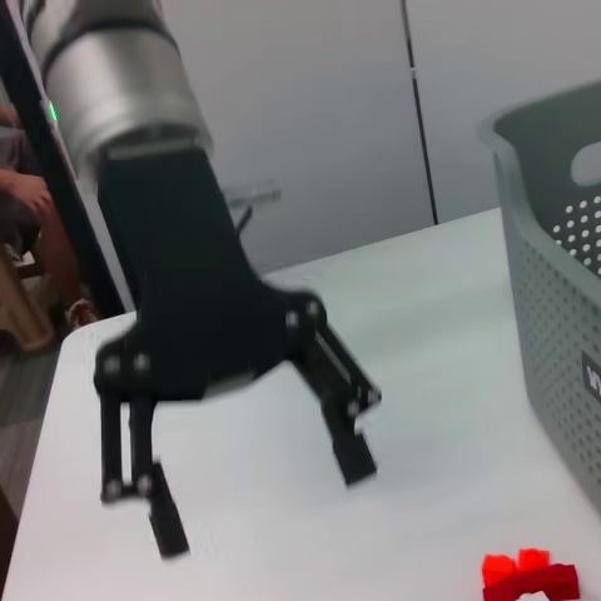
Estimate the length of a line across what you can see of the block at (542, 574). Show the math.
True size ≈ 4.6 cm
Edge pixels: (482, 574), (576, 574)
Size in the image = 576 - 482 = 94 px
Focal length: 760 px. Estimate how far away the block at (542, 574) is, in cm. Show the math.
Depth = focal length · true size / size in the image = 760 · 4.6 / 94 = 37.2 cm
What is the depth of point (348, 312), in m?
0.683
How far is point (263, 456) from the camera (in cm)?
53.1
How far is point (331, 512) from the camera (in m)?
0.471
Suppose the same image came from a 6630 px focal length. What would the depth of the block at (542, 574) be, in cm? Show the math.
Depth = focal length · true size / size in the image = 6630 · 4.6 / 94 = 324.4 cm
